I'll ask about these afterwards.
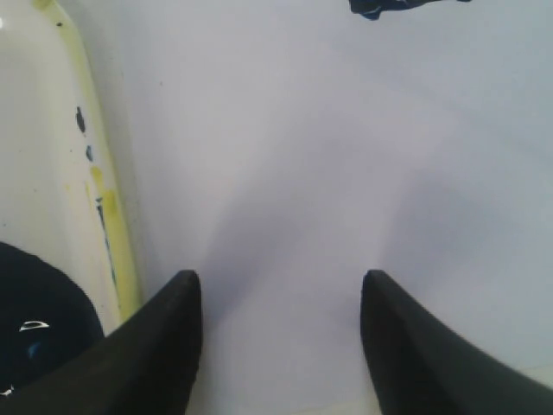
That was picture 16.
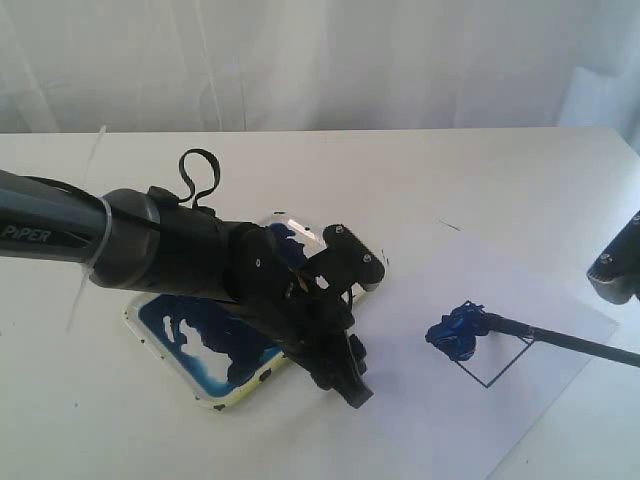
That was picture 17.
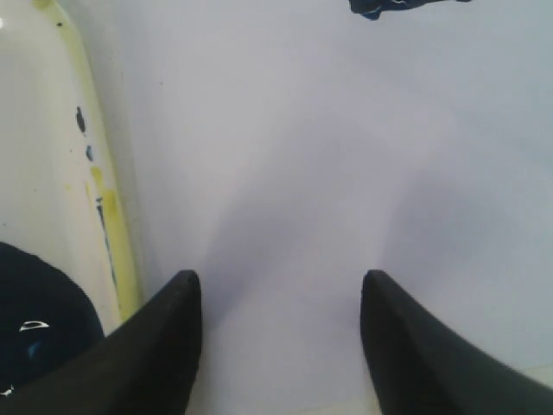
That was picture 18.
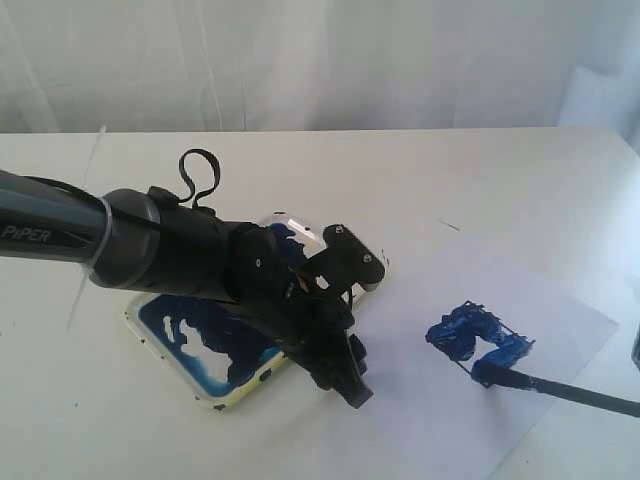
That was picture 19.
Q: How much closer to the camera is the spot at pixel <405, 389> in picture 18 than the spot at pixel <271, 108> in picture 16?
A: 5.7 cm
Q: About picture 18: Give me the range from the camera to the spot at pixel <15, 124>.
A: About 13.8 cm
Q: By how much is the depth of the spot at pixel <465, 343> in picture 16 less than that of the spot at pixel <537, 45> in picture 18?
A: 6.4 cm
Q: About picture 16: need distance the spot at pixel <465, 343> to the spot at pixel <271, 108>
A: About 9.1 cm
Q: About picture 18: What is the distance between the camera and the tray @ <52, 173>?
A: About 13.5 cm
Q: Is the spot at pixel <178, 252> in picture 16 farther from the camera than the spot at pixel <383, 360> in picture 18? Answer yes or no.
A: Yes
